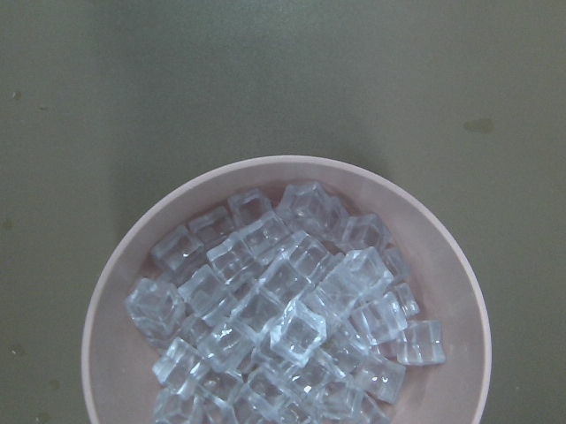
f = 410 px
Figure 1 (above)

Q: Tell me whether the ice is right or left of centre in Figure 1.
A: right
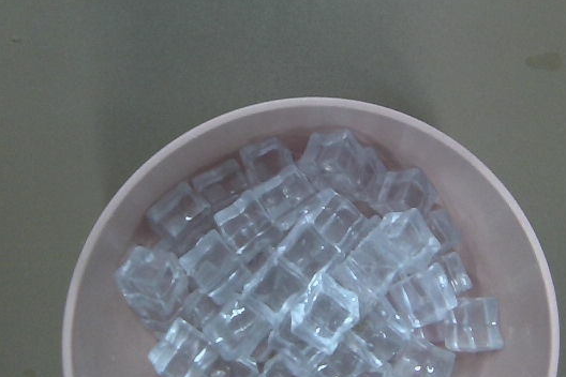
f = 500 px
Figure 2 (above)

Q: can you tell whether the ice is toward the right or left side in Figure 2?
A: right
